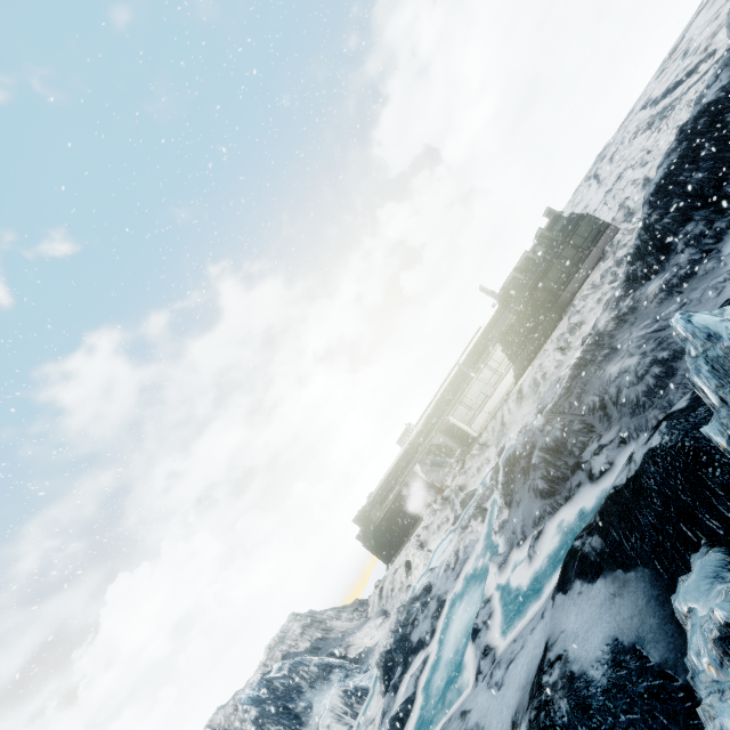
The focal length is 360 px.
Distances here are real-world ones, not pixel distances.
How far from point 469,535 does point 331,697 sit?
11040mm

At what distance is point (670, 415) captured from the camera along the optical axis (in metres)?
7.08

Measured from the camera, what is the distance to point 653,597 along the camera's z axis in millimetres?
5754

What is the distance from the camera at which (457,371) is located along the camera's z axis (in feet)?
106

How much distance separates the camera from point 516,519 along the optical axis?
532 inches

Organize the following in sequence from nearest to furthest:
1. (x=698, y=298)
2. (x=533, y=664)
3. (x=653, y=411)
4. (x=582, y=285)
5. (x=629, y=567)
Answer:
(x=629, y=567) < (x=533, y=664) < (x=653, y=411) < (x=698, y=298) < (x=582, y=285)

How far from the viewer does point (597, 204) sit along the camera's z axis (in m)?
37.5

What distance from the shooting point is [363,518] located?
35188 mm

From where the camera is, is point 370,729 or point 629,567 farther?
point 370,729

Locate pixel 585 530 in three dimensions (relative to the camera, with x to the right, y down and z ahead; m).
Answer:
(4.95, 3.72, 8.18)

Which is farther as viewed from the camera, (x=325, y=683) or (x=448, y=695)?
(x=325, y=683)

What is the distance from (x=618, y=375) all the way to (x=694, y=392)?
4244 mm

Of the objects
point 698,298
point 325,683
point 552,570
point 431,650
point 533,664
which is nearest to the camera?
point 533,664

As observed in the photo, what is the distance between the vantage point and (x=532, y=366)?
26.4m

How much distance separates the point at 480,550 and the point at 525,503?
171 inches

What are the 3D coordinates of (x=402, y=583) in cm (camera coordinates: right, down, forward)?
(254, 1497, 2502)

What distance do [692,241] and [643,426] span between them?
28.1 feet

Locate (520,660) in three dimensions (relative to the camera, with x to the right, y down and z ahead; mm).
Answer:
(3459, 6576, 8109)

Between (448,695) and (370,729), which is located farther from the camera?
(370,729)

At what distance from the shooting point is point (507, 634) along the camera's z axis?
1023cm

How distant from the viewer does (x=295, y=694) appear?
22125 millimetres

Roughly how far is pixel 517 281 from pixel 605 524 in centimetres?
2588

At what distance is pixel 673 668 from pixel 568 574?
3138mm
